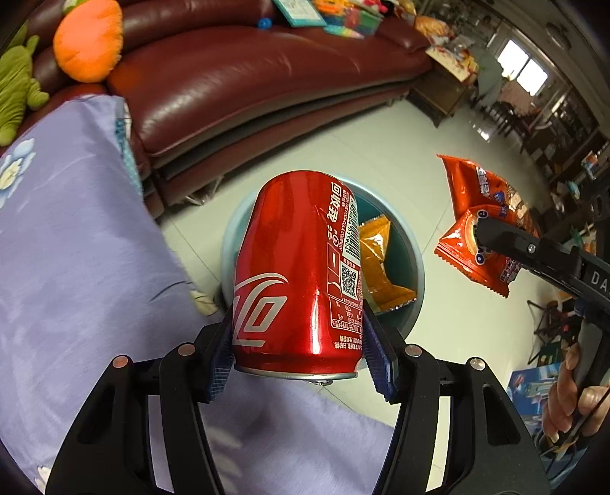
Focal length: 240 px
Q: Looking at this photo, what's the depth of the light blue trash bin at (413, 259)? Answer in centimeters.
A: Roughly 26.7 cm
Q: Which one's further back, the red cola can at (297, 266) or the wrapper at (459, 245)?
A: The wrapper
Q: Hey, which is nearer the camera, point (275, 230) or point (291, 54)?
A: Point (275, 230)
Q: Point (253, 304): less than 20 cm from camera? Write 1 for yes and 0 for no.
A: 1
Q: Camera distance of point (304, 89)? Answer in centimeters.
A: Roughly 52.4 cm
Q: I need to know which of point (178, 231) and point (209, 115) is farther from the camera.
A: Point (178, 231)
